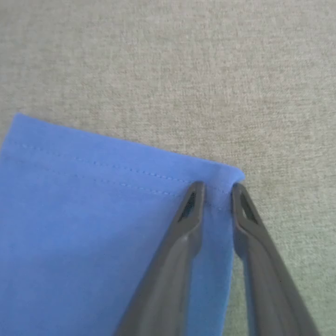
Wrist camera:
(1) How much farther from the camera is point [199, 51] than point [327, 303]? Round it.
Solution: Looks like 1 inch.
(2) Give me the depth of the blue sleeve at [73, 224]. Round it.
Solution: Its depth is about 4 inches.
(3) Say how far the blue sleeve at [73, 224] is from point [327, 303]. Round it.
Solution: Estimated: 4 inches.
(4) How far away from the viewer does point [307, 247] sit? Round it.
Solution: Maybe 3 inches.
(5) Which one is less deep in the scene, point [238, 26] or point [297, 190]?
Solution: Point [297, 190].
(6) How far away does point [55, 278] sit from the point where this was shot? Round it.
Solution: Depth: 4 inches.
